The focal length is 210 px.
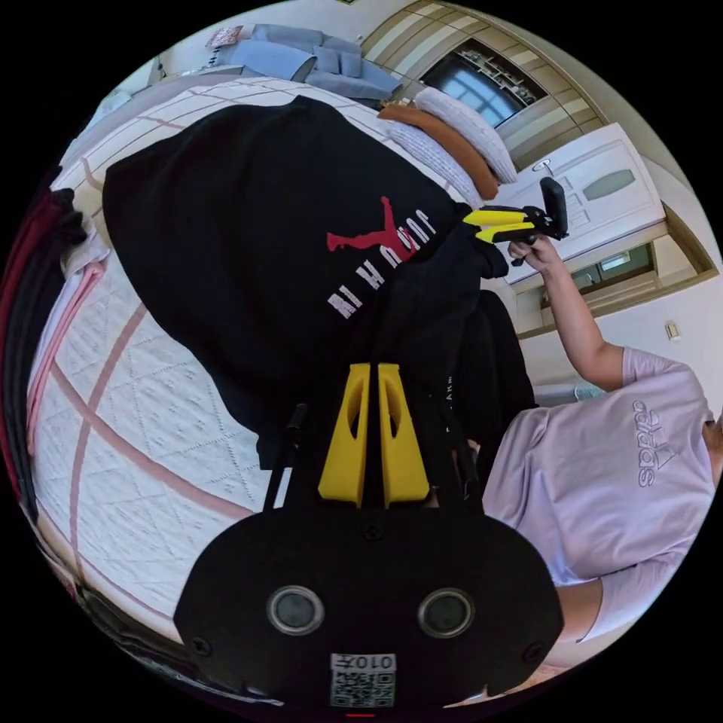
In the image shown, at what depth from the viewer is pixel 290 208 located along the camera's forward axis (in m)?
0.183

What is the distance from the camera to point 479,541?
4.0 cm

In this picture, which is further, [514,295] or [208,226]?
[514,295]

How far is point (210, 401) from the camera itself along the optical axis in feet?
0.427

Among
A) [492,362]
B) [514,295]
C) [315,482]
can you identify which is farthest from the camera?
[514,295]

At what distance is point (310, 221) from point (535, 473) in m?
0.509

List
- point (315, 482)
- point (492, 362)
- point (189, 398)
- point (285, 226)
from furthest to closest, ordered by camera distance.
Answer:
point (492, 362) → point (285, 226) → point (189, 398) → point (315, 482)

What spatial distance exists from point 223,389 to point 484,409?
0.437 m

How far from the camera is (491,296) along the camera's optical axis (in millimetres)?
486

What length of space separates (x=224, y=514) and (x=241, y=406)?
8.9 cm

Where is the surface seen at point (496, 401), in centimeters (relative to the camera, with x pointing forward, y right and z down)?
(40.1, 28.3, 7.3)

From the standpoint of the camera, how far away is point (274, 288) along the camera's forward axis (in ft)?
0.535

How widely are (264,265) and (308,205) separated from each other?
0.341 feet

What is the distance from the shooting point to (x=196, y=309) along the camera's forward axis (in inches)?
4.85

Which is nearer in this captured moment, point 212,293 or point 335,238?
point 212,293

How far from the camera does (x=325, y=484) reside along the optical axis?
0.207 ft

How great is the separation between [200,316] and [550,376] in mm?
1487

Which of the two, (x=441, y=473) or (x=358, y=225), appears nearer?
(x=441, y=473)

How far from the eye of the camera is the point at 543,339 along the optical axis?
3.881ft

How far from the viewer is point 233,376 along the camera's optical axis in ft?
0.443

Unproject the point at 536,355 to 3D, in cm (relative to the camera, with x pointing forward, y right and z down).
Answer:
(117.8, 119.0, -9.0)

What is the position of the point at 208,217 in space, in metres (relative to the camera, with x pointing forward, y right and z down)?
(0.125, -0.139, -0.133)

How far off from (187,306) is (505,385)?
0.560 meters
